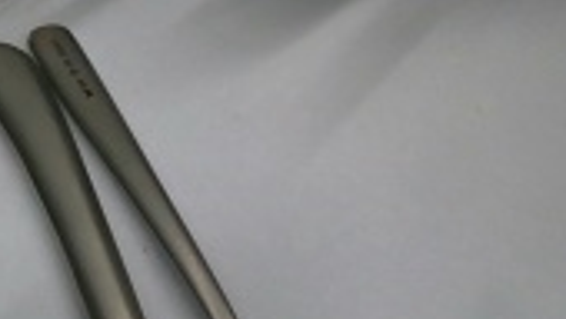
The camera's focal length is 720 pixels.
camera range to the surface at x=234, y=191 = 17.7 cm
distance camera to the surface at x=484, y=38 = 23.7 cm
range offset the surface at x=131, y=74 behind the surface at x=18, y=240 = 4.6 cm
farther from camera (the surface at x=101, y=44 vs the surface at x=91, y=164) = the surface at x=101, y=44
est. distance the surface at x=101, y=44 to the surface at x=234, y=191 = 6.9 cm
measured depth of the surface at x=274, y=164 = 18.6 cm
